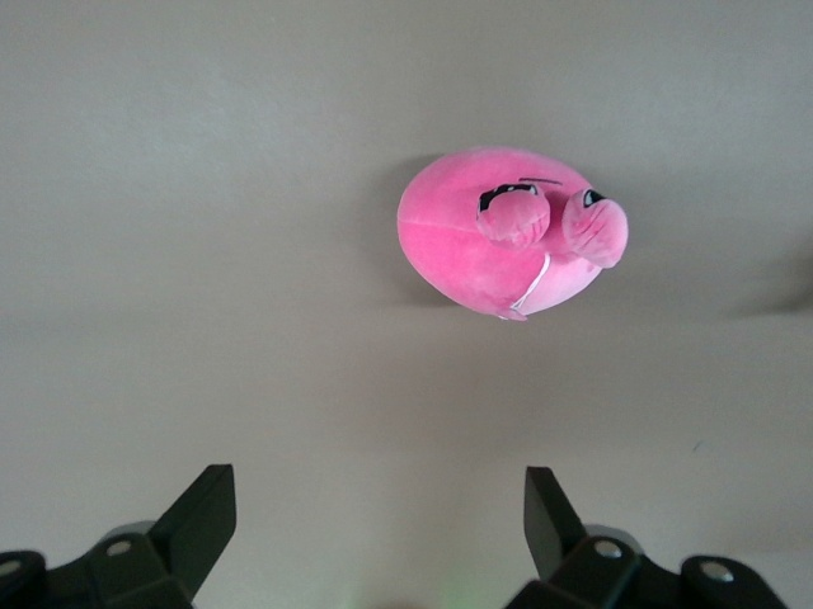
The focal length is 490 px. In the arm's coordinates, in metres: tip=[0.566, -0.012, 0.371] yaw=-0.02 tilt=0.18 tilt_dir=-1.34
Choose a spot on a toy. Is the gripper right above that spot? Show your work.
Toy: at (508, 244)
Where the gripper would land: (383, 277)
Error right in the image ≈ 0.089 m
Error up in the image ≈ 0.057 m
Image right, in the arm's axes = (cos(yaw), sin(yaw)) = (cos(-0.02), sin(-0.02)) = (1.000, -0.020)
Image up, in the arm's axes = (-sin(yaw), cos(yaw)) = (0.020, 1.000)
Move = error right · image right + error up · image up = 0.089 · (1.000, -0.020) + 0.057 · (0.020, 1.000) = (0.090, 0.055) m
Goal = tip + move = (0.566, -0.012) + (0.090, 0.055) = (0.656, 0.043) m
Length of the move = √(0.090² + 0.055²) = 0.105 m
Lined up (within 0.02 m)? 0.105 ≥ 0.02, so no
